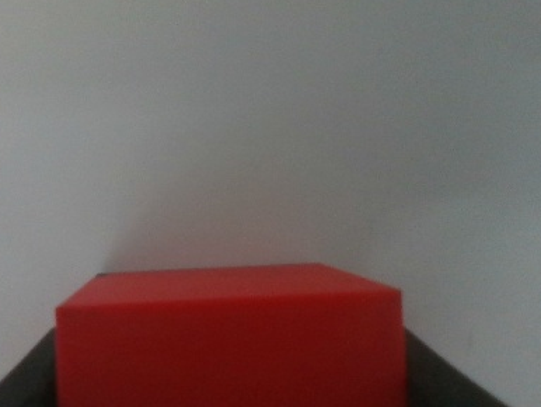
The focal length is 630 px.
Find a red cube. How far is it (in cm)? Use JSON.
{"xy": [229, 365], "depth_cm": 9.5}
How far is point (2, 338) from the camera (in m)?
0.150
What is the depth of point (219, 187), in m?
0.151
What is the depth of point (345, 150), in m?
0.153
